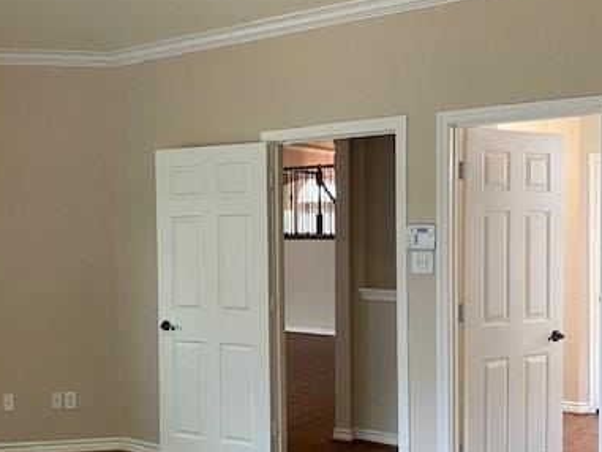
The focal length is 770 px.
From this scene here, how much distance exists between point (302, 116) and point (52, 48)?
1939 millimetres

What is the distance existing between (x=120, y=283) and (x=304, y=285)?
603 centimetres

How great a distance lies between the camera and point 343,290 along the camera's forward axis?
560 centimetres

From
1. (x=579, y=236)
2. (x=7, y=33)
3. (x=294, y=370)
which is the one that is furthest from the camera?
(x=294, y=370)

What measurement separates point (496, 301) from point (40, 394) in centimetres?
317

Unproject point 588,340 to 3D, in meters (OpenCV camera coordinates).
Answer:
(2.31, 0.92, 6.18)

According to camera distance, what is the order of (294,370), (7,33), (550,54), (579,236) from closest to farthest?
(550,54)
(7,33)
(579,236)
(294,370)

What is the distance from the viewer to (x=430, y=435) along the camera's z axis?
157 inches

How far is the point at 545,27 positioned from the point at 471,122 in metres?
0.55

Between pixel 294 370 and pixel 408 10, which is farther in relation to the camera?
pixel 294 370

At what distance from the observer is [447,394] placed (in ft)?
12.9

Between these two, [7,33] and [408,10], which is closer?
[408,10]

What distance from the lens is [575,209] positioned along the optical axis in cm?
614

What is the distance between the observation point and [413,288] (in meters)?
4.03

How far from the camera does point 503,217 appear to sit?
4.17m

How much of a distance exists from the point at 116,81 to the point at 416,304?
267 centimetres

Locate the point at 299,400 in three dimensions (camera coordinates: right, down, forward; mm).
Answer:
(-15, 1593, 6923)

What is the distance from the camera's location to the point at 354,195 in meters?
5.64

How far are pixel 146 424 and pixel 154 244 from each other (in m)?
1.25

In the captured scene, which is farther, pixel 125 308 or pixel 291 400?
pixel 291 400

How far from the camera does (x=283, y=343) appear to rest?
4639 millimetres

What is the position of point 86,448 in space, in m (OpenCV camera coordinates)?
(-1.51, 1.56, 5.29)

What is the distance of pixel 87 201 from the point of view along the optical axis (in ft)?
17.4
